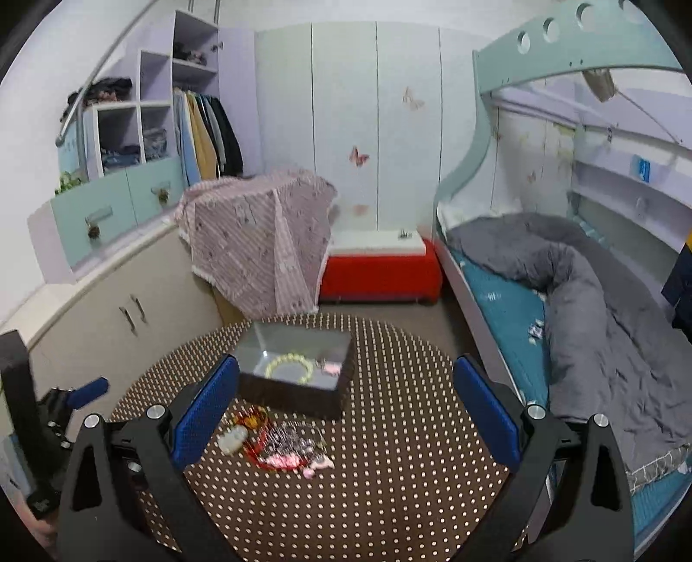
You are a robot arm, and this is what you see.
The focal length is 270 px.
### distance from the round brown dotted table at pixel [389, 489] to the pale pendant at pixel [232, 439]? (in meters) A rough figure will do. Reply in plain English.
The actual distance between the round brown dotted table at pixel [389, 489] and the pale pendant at pixel [232, 439] is close to 0.18m.

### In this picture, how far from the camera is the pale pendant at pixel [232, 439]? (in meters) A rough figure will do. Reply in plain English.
The distance between the lens and the pale pendant at pixel [232, 439] is 0.25m.

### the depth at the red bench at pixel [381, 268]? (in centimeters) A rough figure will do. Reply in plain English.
The depth of the red bench at pixel [381, 268] is 149cm.

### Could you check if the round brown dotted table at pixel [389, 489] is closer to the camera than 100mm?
No.

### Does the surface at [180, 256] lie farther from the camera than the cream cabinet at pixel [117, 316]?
Yes.

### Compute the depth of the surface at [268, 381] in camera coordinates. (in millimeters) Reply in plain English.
The z-distance from the camera to the surface at [268, 381] is 272mm.

